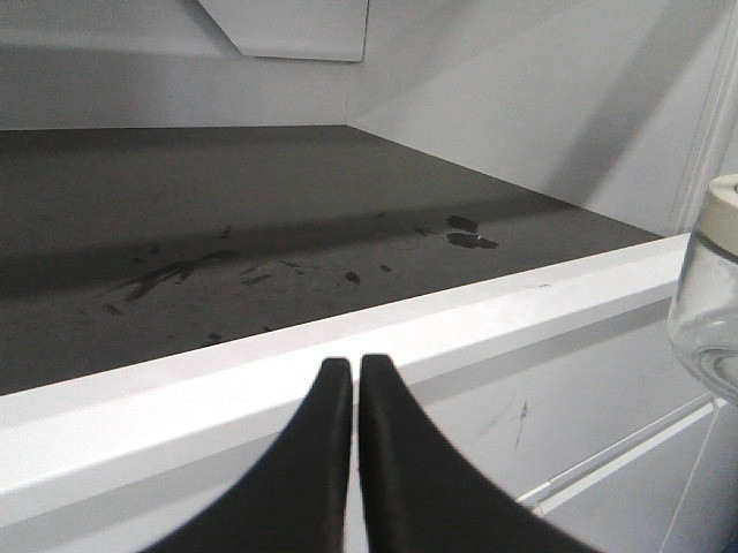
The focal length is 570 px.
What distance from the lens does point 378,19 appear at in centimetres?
107.0

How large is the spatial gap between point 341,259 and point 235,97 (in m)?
0.620

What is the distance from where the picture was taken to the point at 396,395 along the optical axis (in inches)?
3.80

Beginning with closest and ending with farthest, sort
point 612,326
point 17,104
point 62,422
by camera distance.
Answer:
point 62,422 < point 612,326 < point 17,104

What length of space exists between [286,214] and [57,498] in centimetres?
41.4

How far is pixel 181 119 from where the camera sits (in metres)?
1.003

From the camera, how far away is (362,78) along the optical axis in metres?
1.143

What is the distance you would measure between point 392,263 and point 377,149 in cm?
51.3

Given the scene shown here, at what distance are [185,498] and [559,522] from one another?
44.3 cm

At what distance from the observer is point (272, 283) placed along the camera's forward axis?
47.0 cm

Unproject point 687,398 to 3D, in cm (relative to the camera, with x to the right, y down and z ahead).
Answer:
(40.5, 17.1, 68.2)

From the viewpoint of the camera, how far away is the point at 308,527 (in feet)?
0.202

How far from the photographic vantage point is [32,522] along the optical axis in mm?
258

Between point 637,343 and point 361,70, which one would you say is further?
point 361,70

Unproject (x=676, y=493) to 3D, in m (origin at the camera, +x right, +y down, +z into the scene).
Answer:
(0.448, 0.328, 0.781)

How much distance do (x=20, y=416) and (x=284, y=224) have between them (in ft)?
1.182

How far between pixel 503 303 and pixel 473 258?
5.13 inches

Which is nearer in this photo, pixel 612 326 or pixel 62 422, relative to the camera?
pixel 62 422

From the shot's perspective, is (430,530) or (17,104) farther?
(17,104)

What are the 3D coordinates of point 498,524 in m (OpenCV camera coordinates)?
(0.016, 0.029, 0.062)

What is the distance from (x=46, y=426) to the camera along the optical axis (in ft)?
0.898

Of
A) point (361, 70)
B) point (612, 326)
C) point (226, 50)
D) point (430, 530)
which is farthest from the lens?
point (361, 70)

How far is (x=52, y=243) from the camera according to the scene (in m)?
0.509
